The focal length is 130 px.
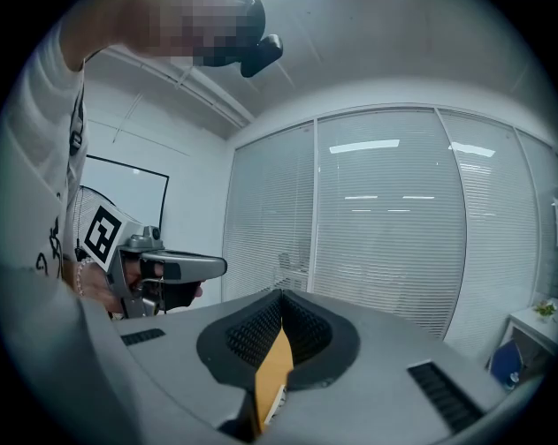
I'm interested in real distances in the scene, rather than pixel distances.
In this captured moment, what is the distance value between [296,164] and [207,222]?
1356mm

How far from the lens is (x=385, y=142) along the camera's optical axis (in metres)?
0.86

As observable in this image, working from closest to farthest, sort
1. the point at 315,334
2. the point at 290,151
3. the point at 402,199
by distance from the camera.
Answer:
the point at 315,334, the point at 402,199, the point at 290,151

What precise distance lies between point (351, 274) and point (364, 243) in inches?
9.62

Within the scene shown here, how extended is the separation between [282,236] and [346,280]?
0.64 metres

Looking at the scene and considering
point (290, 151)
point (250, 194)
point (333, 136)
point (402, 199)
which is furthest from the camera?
point (250, 194)

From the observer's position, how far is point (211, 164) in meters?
1.78

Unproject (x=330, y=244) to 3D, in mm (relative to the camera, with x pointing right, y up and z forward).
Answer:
(395, -168, 986)

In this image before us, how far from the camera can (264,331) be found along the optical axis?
3.19 inches

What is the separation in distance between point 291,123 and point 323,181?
33.43 inches

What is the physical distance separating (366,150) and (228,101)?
5.610ft

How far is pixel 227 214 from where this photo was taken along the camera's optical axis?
163.7 centimetres

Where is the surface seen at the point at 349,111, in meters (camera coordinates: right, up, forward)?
(0.701, 1.106, 1.008)

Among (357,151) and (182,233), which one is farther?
(182,233)

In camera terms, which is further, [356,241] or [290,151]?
[290,151]

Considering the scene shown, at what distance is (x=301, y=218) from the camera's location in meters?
1.15

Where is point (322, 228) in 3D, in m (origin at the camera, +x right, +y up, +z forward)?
(0.346, -0.046, 1.039)

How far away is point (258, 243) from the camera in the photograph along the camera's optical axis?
4.331 feet

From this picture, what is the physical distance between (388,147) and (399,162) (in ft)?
0.52

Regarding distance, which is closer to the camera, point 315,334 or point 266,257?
point 315,334

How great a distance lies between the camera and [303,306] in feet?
0.26

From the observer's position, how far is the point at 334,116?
111.1 cm

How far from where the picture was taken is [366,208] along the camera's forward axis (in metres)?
0.89
